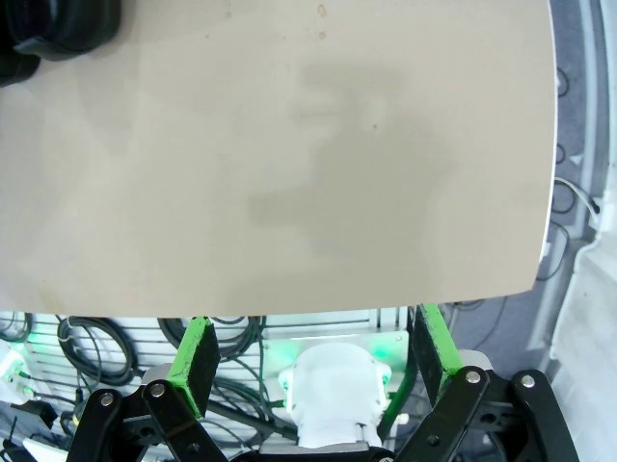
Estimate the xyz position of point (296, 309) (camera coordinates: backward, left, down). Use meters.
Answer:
(-0.353, 0.014, 0.070)

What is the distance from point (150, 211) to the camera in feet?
1.036

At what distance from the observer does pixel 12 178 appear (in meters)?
0.302

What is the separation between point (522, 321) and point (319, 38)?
1.633 metres

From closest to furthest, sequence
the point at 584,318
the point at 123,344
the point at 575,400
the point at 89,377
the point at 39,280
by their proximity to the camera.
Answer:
the point at 39,280 → the point at 123,344 → the point at 89,377 → the point at 584,318 → the point at 575,400

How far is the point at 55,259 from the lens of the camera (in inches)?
13.44

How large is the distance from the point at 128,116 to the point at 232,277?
187 mm

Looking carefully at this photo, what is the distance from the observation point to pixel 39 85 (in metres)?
0.262

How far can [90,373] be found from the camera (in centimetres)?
59.0

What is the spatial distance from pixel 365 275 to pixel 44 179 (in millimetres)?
363

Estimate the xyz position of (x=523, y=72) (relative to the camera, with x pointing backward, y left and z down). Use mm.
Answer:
(-252, -197, -156)

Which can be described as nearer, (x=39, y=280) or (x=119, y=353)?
(x=39, y=280)

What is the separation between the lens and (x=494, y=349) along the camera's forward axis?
148.3cm

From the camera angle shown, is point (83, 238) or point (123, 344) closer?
point (83, 238)

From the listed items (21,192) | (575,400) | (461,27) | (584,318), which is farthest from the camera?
(575,400)

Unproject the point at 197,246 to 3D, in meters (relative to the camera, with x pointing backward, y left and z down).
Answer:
(-0.329, 0.110, 0.005)

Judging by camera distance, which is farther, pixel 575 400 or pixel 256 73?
pixel 575 400

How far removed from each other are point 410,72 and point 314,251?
18.3cm

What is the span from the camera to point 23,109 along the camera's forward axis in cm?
27.1

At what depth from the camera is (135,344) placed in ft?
1.872

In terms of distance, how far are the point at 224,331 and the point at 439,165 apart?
41.7 centimetres

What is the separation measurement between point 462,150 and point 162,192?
27.8 centimetres

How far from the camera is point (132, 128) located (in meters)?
0.284
